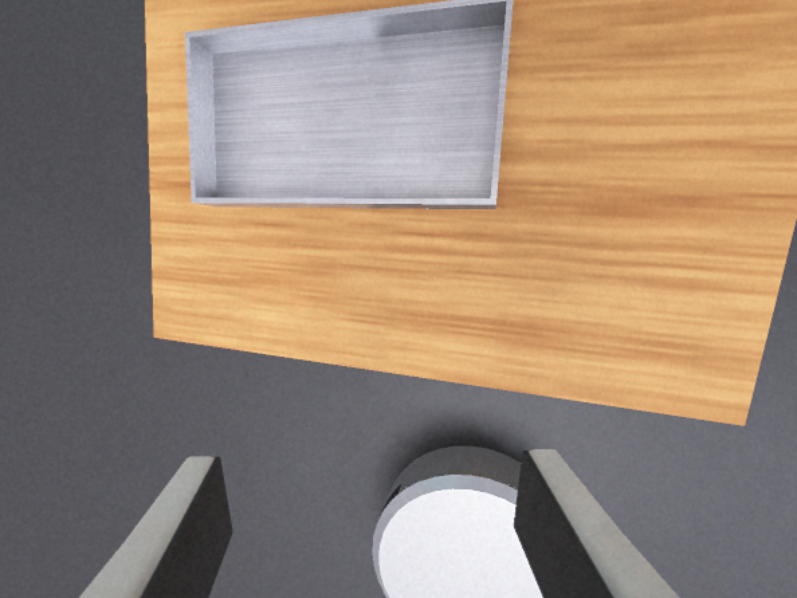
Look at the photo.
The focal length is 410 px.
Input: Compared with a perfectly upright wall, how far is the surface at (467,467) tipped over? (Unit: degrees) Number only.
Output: 0
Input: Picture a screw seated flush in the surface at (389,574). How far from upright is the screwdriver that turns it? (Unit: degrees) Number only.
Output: 1
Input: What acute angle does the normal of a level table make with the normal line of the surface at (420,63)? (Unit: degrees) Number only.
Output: 0
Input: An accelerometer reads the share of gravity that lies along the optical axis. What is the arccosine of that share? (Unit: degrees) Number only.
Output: 13
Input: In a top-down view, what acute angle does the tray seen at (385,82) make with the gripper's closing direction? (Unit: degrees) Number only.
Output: 3
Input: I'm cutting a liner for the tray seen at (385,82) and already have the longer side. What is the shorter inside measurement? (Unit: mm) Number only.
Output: 68
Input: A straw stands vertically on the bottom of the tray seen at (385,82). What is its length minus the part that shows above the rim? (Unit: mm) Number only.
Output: 16
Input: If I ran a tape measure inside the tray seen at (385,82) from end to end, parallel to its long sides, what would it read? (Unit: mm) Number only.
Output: 134
